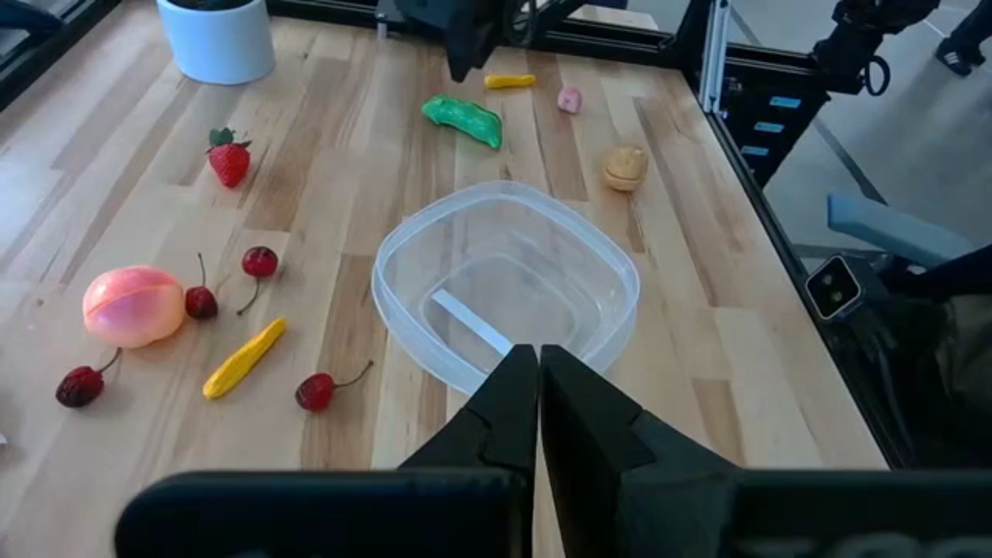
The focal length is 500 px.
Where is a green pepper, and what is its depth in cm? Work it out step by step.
Pixel: (450, 110)
Endpoints: (428, 102), (500, 132)
Span in pixels = √((500 - 428)² + (132 - 102)²) = 78 px
Physical span ≈ 8.5 cm
Depth = focal length × physical span / span in pixels = 500 × 8.5 / 78 = 54.5 cm
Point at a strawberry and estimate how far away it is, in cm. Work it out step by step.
Pixel: (228, 154)
Endpoints: (229, 130), (229, 186)
Span in pixels = 186 - 130 = 56 px
Physical span ≈ 5.0 cm
Depth = focal length × physical span / span in pixels = 500 × 5.0 / 56 = 44.6 cm
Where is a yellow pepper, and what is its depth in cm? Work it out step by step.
Pixel: (242, 361)
Endpoints: (206, 397), (284, 319)
Span in pixels = √((284 - 206)² + (397 - 319)²) = 110 px
Physical span ≈ 6.8 cm
Depth = focal length × physical span / span in pixels = 500 × 6.8 / 110 = 30.9 cm
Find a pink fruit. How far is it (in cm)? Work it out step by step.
Pixel: (132, 299)
Endpoints: (127, 267), (139, 347)
Span in pixels = √((139 - 127)² + (347 - 267)²) = 81 px
Physical span ≈ 5.1 cm
Depth = focal length × physical span / span in pixels = 500 × 5.1 / 81 = 31.5 cm
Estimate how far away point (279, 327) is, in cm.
34.7
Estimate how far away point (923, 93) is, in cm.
272.5
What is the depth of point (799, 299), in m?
0.452
